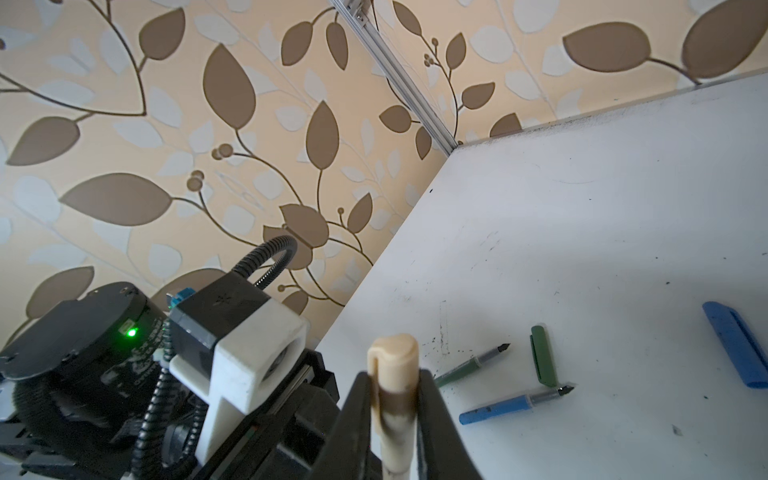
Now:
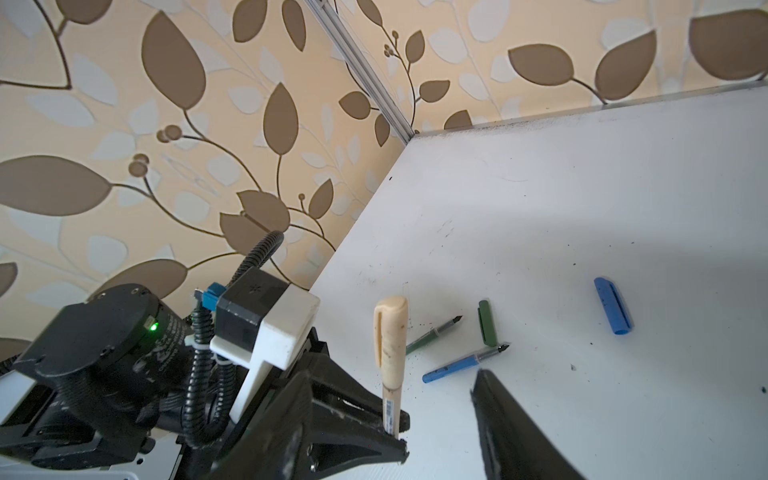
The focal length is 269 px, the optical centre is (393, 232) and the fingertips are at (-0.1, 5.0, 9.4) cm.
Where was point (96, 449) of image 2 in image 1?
[77, 463]
